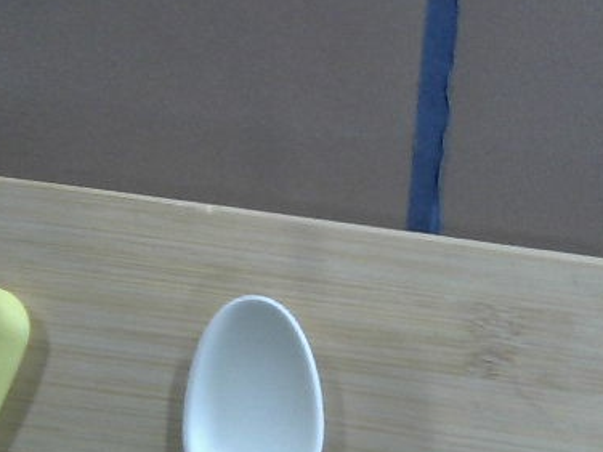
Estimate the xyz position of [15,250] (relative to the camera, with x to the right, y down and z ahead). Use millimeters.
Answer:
(-75, 6, 194)

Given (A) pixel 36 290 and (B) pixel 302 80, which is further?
(B) pixel 302 80

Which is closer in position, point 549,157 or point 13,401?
point 13,401

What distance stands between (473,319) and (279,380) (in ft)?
0.173

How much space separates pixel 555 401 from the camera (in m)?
0.191

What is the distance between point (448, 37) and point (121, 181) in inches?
4.10

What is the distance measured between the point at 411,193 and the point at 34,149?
0.108 m

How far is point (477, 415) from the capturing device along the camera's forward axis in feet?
0.624

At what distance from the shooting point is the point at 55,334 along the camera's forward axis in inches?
7.52

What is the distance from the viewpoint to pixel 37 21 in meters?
0.218

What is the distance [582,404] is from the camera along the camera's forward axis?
191 millimetres

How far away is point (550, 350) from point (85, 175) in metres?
0.135

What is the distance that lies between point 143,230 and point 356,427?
0.075m

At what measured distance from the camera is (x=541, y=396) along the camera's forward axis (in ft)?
0.627

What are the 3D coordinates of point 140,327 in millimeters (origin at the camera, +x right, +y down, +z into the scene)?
(-42, 26, 192)

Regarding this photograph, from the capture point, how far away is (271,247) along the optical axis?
195 mm

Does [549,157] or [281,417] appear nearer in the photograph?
[281,417]

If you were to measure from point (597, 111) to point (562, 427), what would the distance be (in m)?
0.090

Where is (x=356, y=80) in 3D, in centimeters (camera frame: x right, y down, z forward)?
(1.6, -4.2, 21.7)

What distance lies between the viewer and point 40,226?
0.195 metres

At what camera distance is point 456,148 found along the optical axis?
0.702 ft
